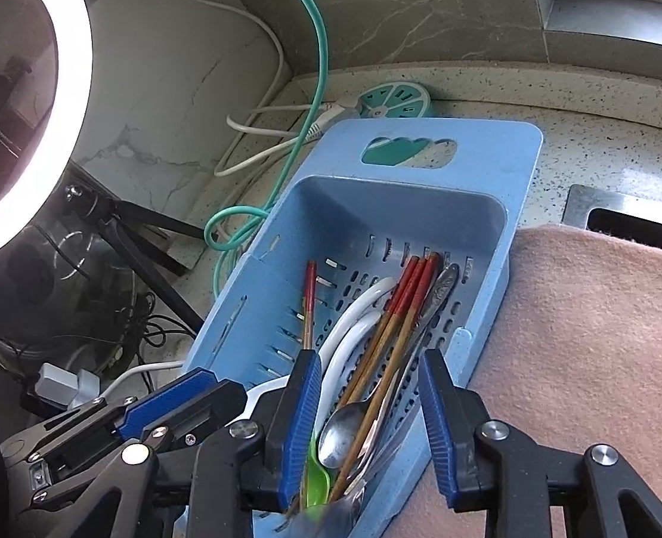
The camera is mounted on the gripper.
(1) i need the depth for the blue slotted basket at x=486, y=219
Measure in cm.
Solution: 20.0
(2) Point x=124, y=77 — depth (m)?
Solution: 0.319
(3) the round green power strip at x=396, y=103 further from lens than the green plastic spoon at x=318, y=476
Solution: yes
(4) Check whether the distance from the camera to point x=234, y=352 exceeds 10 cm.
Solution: yes
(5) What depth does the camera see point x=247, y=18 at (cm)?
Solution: 39.5
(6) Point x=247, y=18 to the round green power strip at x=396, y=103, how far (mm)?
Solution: 241
